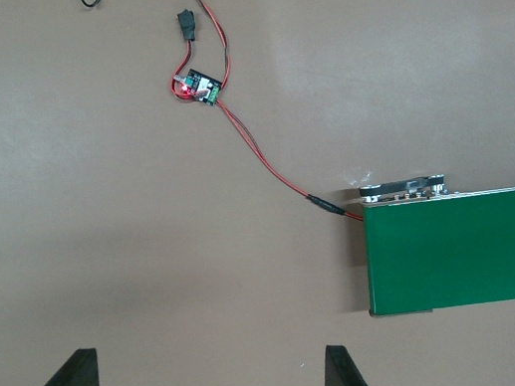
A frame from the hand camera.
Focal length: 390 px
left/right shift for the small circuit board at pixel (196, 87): left by 1.9 in
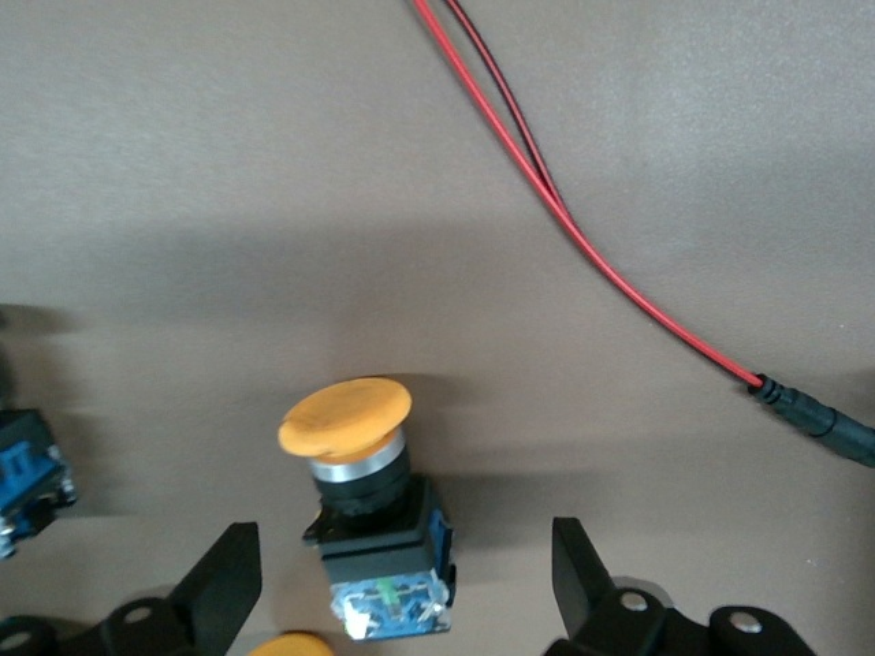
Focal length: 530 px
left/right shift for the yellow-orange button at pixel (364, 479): left by 0.4 in
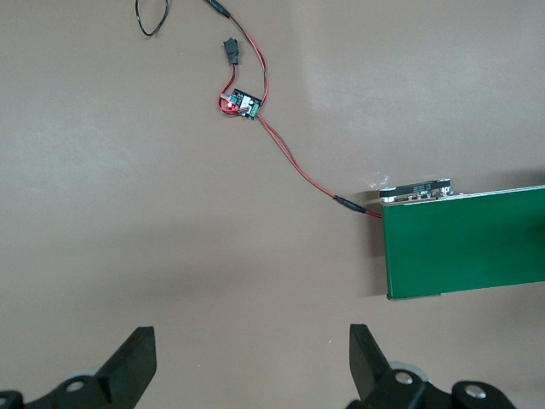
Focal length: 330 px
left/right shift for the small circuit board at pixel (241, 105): left by 1.8 in
